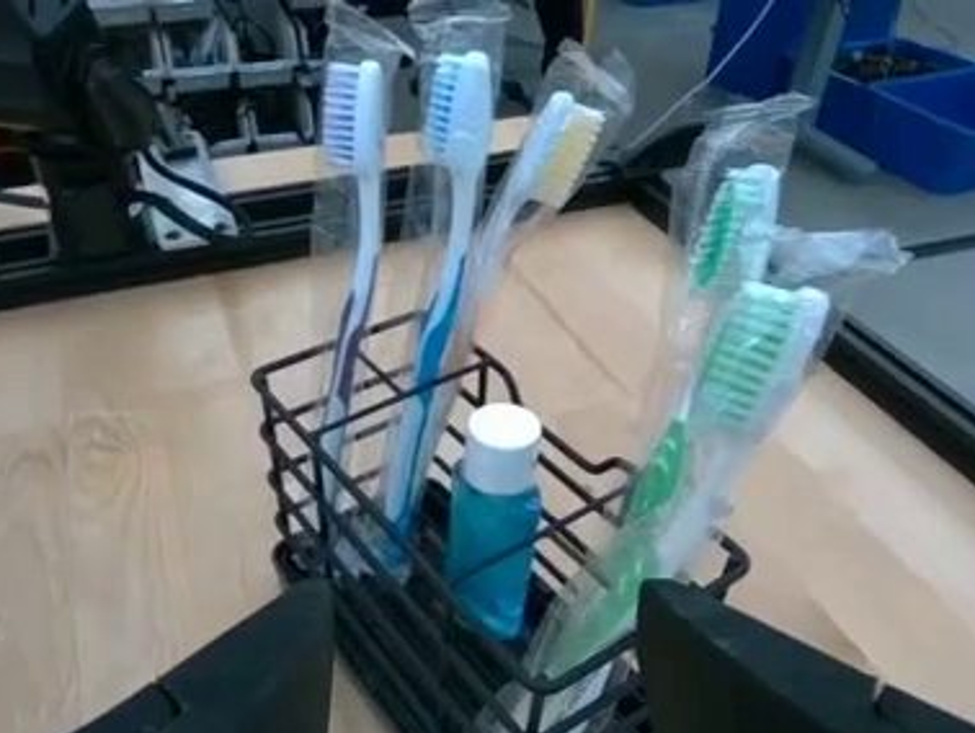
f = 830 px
Give me the width of the white cap, please.
About 2.1 cm
Judging from the image, how far is the white cap at (x=506, y=427) from the blue bottle at (x=493, y=481)?
About 1.7 cm
